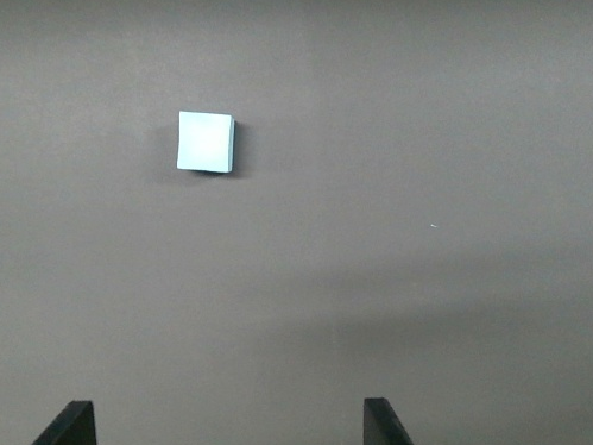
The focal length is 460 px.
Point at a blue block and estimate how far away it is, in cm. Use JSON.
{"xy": [204, 149], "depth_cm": 50.9}
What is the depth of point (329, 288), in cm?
59.8
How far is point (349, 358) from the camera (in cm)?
61.6
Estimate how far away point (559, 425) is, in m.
0.632
